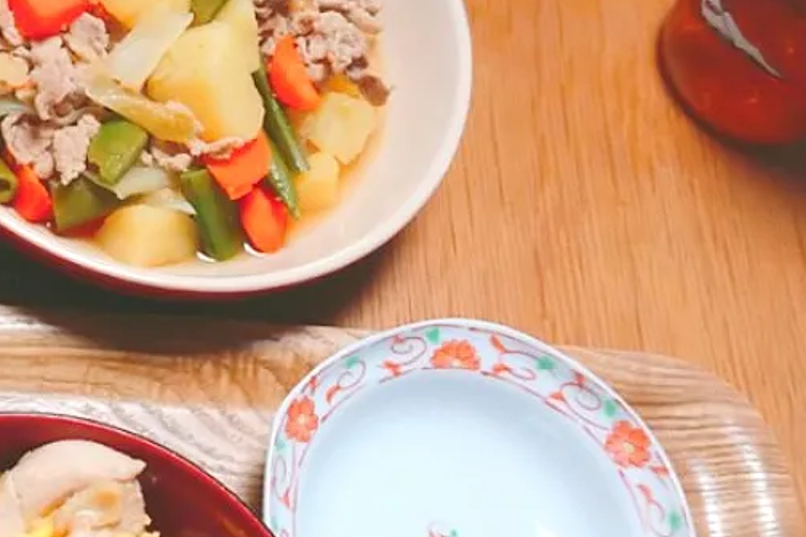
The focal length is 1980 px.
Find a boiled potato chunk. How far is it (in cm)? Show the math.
Pixel: (211, 82)
Endpoints: (178, 37), (253, 136)
Span in pixels = sqrt((253 - 178)^2 + (136 - 37)^2) = 124 px
True span: about 3.4 cm
Distance = focal length * true span / span in pixels = 1980 * 3.4 / 124 = 54.3 cm
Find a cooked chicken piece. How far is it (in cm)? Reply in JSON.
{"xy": [48, 483], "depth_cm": 44.7}
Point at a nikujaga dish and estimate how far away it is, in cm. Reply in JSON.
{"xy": [141, 50], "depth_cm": 54.4}
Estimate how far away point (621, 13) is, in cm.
62.4
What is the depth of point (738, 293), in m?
0.58
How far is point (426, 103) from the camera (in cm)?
56.4
